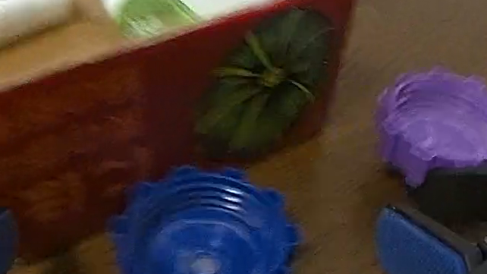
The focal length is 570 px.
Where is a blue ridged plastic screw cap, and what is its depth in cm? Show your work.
Location: (205, 250)
Endpoints: (115, 249), (297, 249)
Size in pixels = 297 - 115 = 182 px
Real size: about 5.1 cm
Depth = focal length * real size / size in pixels = 570 * 5.1 / 182 = 16.0 cm
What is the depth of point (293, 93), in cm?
19.5
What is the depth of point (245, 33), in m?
0.166
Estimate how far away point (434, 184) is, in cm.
16.6
